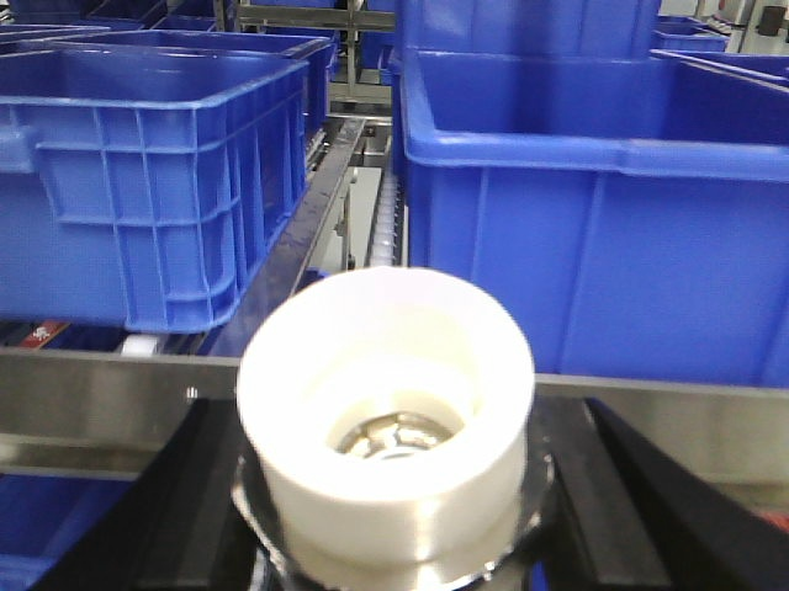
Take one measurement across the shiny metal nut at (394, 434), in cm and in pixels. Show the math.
True size ≈ 1.7 cm
Edge pixels: (340, 443), (444, 427)
Size in the image = √((444 - 340)² + (443 - 427)²) = 105 px
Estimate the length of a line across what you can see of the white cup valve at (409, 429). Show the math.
True size ≈ 4.0 cm
Edge pixels: (244, 429), (525, 429)
Size in the image = 525 - 244 = 281 px
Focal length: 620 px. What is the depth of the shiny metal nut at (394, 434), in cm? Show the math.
Distance = focal length · true size / size in the image = 620 · 1.7 / 105 = 10.0 cm
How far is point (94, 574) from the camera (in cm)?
7.1
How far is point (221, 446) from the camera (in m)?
0.097
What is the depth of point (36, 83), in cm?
72.1
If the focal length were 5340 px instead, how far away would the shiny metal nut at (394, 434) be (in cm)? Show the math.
Distance = focal length · true size / size in the image = 5340 · 1.7 / 105 = 86.5 cm
